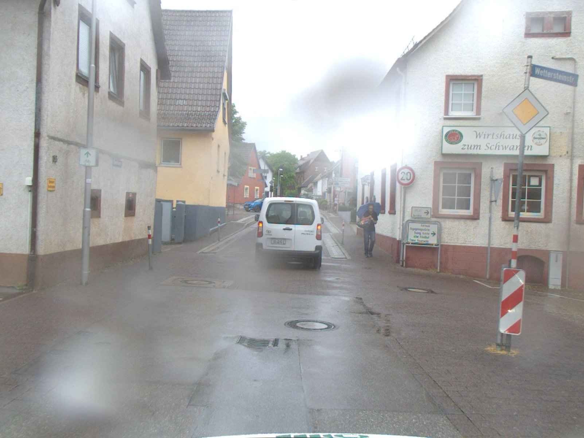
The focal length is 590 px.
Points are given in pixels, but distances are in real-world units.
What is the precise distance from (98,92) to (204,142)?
13764 millimetres

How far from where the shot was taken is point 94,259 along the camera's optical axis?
12283 millimetres

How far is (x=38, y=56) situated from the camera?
996 centimetres

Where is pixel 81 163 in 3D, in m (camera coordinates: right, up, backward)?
(-3.92, 0.98, -10.94)

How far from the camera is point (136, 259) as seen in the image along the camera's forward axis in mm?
13066

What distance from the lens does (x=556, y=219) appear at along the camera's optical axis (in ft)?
55.9

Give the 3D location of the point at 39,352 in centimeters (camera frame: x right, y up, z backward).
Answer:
(-262, -132, -612)

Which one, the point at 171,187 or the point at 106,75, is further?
the point at 171,187

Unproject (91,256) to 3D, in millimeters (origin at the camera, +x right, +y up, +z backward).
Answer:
(-3663, -650, -10742)

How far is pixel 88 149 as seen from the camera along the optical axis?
1061 centimetres

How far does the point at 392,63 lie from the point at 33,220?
6.49 metres

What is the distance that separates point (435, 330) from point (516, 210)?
11.3 m

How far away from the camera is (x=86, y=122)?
37.9 feet

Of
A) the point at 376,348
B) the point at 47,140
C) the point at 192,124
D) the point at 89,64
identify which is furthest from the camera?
the point at 192,124

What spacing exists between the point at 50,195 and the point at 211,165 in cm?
1596

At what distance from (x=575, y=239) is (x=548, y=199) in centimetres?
131

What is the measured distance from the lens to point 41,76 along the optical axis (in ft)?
32.3

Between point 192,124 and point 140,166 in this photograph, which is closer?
point 140,166

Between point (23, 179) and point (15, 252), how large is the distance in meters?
1.18

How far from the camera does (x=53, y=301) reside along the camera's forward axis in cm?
913

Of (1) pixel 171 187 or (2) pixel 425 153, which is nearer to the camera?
(2) pixel 425 153

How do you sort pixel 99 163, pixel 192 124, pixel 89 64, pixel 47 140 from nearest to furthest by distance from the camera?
1. pixel 47 140
2. pixel 99 163
3. pixel 89 64
4. pixel 192 124

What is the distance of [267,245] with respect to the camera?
15019mm
